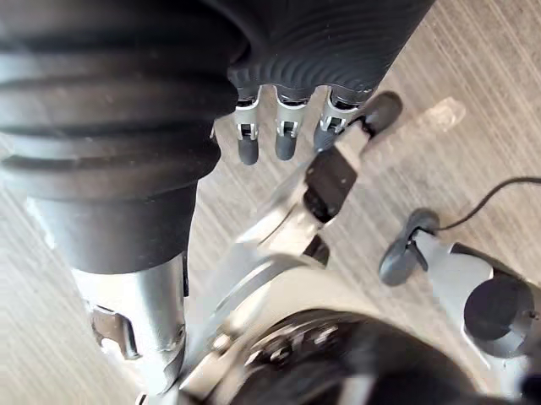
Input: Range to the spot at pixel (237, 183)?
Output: 616 mm
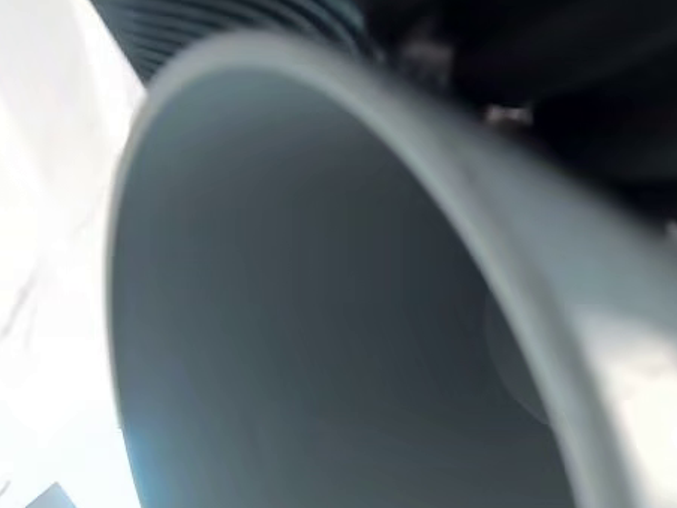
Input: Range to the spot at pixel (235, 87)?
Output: 75 mm
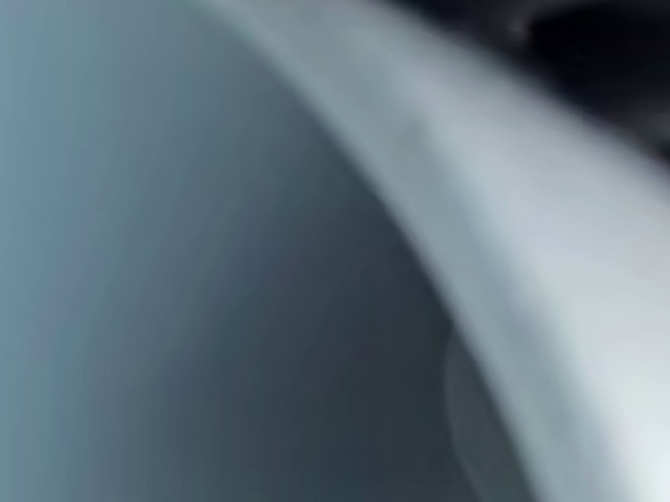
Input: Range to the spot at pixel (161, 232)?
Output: 106 mm
